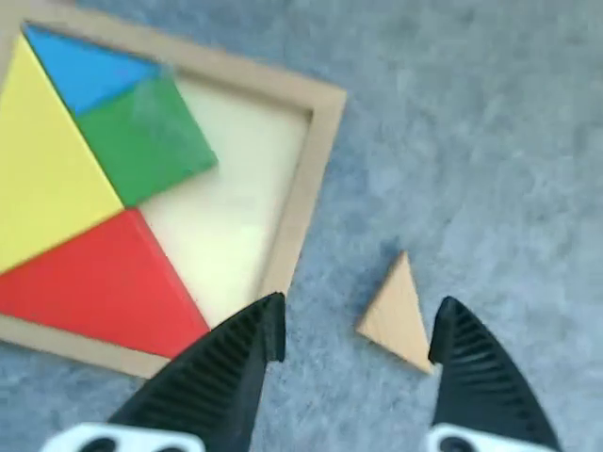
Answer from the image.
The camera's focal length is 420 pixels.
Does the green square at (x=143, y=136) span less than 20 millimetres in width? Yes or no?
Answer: No
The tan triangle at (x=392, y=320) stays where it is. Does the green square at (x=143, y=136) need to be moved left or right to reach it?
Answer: Right
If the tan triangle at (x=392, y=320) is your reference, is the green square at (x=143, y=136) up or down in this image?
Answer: Up
